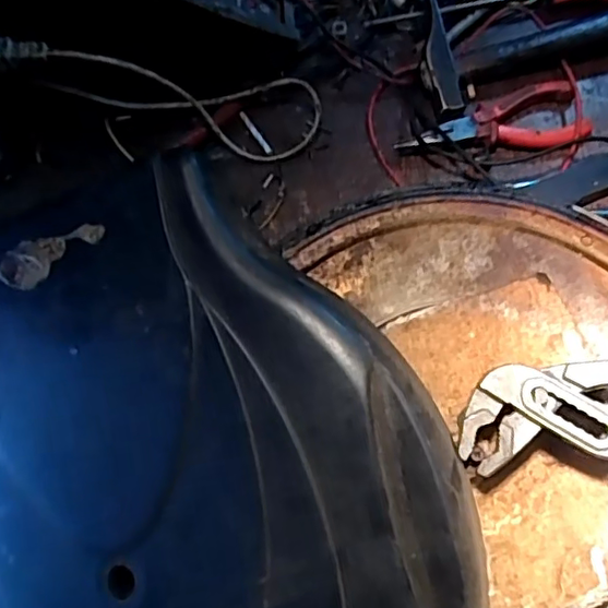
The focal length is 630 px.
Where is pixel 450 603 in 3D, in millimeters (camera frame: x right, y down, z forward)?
(59, 120, 247)

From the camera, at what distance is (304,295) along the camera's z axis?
0.911 ft

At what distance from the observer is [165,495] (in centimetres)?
28.5

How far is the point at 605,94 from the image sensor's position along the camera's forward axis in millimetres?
482

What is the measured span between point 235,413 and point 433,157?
0.284m

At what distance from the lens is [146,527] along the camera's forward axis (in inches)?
11.33

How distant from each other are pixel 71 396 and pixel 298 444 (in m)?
0.118

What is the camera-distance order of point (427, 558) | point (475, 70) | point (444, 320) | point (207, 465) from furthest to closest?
point (475, 70) → point (444, 320) → point (207, 465) → point (427, 558)

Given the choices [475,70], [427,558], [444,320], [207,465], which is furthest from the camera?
[475,70]

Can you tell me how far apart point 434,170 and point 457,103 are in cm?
5.8

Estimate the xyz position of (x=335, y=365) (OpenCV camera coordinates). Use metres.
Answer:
(0.014, 0.025, 0.261)

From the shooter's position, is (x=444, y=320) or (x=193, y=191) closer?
(x=193, y=191)

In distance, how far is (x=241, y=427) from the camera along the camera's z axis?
272 millimetres

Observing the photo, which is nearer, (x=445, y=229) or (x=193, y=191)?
(x=193, y=191)

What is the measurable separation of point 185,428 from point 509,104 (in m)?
0.348

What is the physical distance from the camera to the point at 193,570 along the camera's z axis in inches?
10.88

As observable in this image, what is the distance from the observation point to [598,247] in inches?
13.79

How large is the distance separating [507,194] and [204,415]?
0.214 meters

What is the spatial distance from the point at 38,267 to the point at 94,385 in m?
0.067

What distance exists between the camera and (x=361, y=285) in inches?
14.05

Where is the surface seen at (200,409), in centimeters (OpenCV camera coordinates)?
(-4.6, 4.7, 27.9)

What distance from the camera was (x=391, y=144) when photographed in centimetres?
47.6

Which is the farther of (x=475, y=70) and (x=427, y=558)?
(x=475, y=70)
